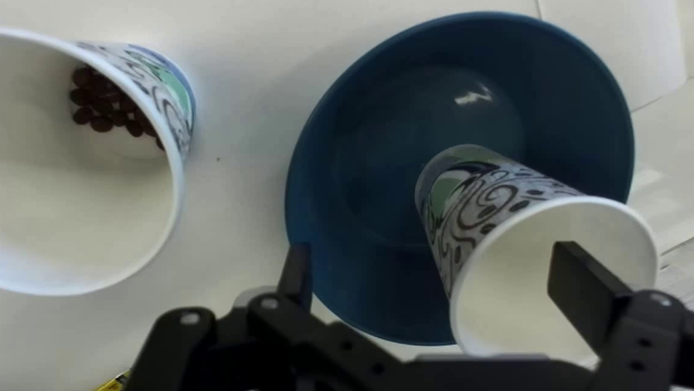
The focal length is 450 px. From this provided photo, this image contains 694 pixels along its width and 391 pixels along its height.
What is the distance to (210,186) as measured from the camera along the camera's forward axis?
0.27 m

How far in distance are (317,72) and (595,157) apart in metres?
0.16

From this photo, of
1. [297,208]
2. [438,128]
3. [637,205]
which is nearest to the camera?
[297,208]

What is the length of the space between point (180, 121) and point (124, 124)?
0.08 meters

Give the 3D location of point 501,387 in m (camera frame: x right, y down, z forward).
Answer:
(0.030, 0.038, 0.087)

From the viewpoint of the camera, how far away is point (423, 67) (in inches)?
9.73

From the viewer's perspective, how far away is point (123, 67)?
5.92 inches

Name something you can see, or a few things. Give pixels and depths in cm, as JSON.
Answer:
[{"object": "cup", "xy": [487, 213], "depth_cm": 18.3}, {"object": "blue bowl", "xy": [322, 222], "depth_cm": 25.8}]

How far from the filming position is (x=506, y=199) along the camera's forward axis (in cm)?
18.3

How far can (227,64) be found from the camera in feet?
0.80

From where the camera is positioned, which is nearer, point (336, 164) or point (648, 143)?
point (336, 164)

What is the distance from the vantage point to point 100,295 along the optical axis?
0.29m

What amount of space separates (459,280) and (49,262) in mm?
158

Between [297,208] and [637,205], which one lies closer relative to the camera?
[297,208]

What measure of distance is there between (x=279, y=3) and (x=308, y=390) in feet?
0.65

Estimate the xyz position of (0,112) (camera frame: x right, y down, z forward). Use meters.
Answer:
(-0.138, -0.033, 0.180)

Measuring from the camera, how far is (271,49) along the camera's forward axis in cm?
24.2

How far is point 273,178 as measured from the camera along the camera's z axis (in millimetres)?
273
